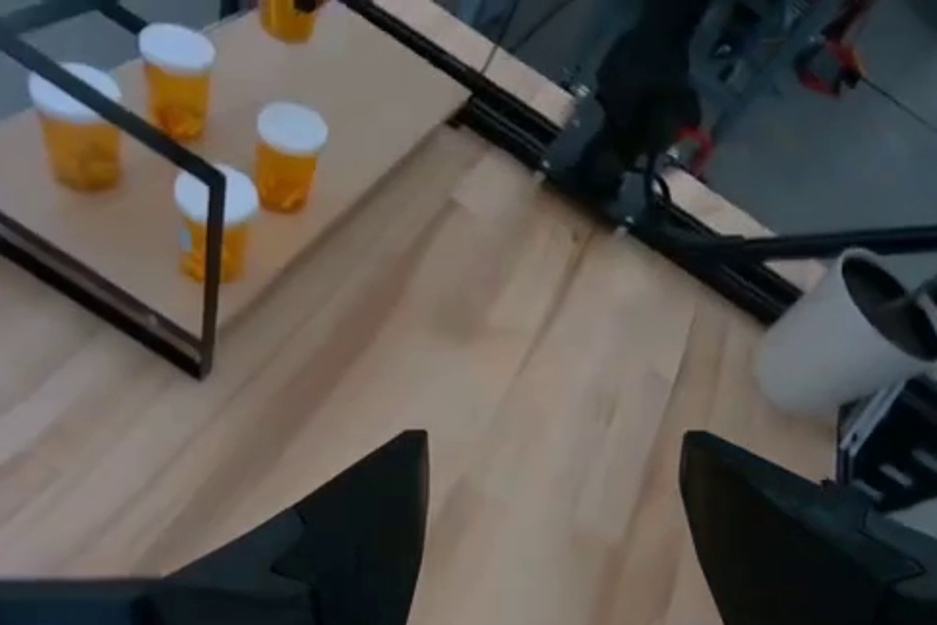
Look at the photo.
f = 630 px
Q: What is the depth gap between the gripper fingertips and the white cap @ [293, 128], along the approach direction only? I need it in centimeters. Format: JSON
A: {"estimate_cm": 34.8}
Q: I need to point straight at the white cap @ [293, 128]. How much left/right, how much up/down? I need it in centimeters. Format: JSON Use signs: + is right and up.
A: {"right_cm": -15.4, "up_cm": 5.5}
